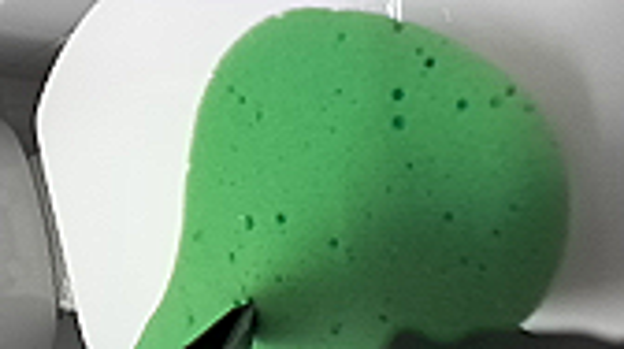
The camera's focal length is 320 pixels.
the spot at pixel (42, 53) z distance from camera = 46.5 centimeters
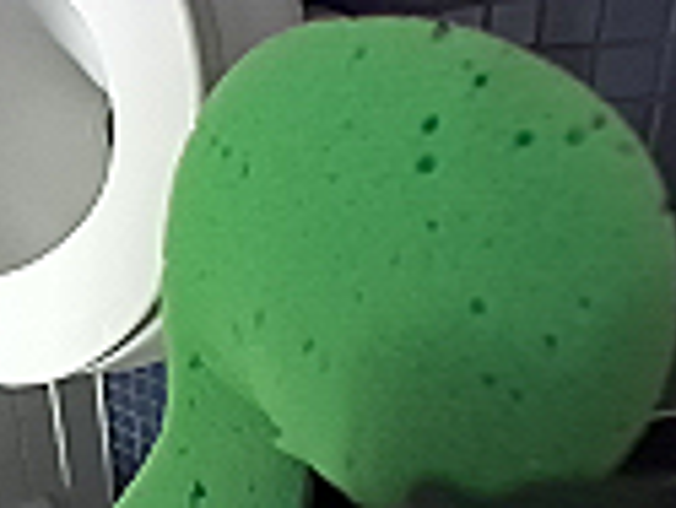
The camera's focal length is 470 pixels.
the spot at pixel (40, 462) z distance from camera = 92.5 centimeters
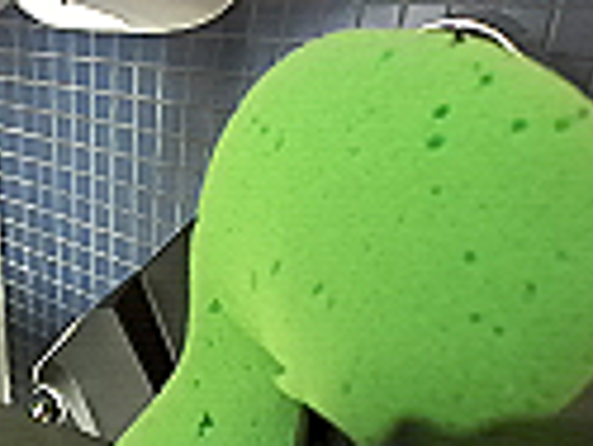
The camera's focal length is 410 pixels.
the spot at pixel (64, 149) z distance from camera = 80.7 centimeters
